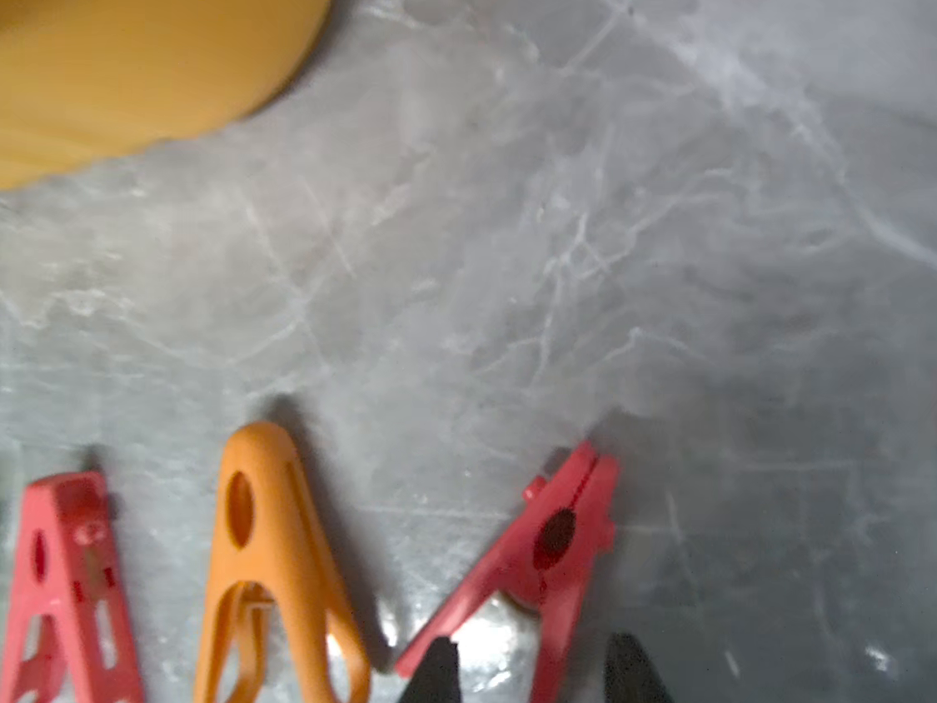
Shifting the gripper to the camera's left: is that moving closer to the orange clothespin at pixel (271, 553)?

Yes

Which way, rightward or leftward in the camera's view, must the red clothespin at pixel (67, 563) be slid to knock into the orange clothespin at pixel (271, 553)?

Rightward

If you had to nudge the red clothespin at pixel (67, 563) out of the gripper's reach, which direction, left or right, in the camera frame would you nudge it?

Left

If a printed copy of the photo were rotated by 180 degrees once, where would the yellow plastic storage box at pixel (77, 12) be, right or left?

Right

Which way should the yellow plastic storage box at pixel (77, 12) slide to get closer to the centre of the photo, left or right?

Right

